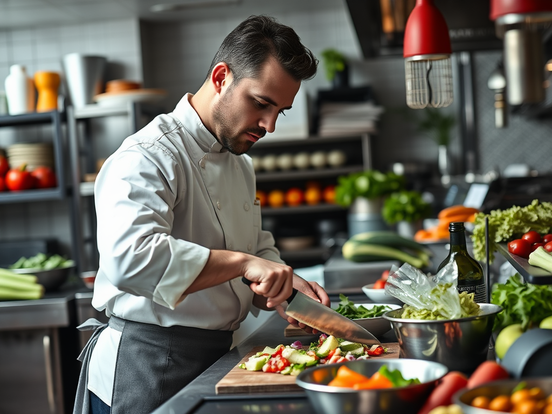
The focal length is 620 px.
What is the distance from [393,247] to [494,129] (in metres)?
3.17

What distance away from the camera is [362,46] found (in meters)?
2.80

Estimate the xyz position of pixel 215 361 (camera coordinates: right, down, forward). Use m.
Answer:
(-0.17, 0.43, 1.72)

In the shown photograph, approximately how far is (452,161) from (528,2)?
426cm

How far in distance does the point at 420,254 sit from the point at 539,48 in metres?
1.72

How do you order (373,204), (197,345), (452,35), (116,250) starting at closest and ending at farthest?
1. (116,250)
2. (197,345)
3. (452,35)
4. (373,204)

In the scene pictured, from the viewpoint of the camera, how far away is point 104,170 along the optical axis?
1541mm

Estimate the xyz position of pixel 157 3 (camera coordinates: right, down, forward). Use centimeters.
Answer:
(-96, -164, 500)

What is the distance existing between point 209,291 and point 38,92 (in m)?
4.40

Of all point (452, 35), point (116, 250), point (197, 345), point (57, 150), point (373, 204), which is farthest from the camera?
point (57, 150)

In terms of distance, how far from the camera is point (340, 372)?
1064 millimetres

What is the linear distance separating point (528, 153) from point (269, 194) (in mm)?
2261

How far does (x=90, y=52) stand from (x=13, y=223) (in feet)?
5.54

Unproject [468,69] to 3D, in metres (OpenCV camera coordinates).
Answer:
(1.66, -1.18, 5.34)

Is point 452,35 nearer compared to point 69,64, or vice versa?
point 452,35

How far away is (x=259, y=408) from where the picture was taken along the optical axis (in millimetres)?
1167

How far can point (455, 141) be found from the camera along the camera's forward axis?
216 inches

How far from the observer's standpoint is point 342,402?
976mm

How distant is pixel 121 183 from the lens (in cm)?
141

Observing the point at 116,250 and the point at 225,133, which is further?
the point at 225,133

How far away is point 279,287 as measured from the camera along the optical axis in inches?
52.3

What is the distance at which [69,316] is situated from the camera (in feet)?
10.9

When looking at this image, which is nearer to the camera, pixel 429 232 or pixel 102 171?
pixel 102 171
